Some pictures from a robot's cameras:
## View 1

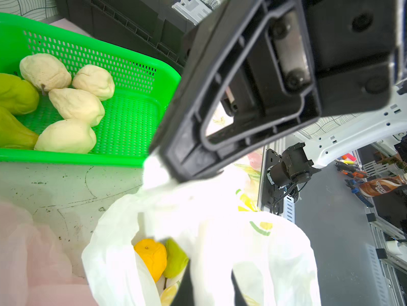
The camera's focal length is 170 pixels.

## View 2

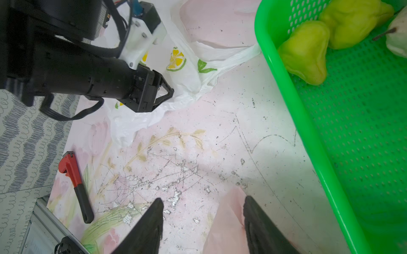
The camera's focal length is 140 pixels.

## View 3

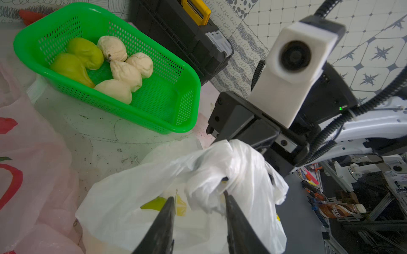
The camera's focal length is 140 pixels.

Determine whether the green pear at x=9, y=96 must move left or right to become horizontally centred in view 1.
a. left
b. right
b
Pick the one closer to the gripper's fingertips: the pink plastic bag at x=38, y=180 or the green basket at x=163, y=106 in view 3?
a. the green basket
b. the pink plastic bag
b
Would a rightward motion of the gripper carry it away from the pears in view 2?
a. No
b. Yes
a
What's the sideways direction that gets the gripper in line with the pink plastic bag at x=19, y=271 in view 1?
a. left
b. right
a
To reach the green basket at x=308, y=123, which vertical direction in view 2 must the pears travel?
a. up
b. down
b
